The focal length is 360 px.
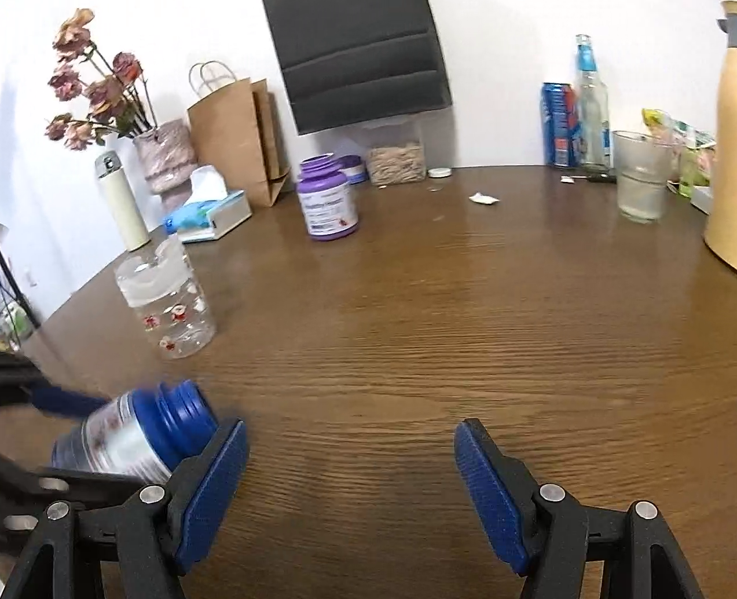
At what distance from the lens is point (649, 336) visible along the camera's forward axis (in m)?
0.197

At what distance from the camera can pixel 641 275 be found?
25.7 cm

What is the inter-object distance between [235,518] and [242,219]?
532mm

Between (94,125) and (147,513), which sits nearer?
(147,513)

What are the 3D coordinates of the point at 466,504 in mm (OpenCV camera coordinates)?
(46, 93, 139)

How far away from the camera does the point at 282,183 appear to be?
663 millimetres

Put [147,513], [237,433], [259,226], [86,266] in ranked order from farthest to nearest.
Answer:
[86,266] → [259,226] → [237,433] → [147,513]

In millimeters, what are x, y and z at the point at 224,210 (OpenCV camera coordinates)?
(-238, -152, 546)

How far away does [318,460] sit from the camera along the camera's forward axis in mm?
175

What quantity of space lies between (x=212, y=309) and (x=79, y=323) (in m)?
0.290

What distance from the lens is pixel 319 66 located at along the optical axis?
1.557 feet

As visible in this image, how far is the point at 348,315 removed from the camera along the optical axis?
0.941ft

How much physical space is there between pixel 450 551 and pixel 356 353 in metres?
0.149

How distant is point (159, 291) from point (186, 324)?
0.127 feet

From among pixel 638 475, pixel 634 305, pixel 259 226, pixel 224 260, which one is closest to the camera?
pixel 638 475

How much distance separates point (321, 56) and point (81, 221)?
99.2cm

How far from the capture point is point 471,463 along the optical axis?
3.76 inches

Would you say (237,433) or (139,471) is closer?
(237,433)

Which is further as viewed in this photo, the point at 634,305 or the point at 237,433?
the point at 634,305

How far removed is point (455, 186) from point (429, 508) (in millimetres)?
494

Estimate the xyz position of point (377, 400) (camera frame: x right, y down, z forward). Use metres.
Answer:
(0.006, 0.060, 0.206)

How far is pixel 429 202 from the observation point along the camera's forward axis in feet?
1.594

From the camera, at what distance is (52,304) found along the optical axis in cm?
119.7
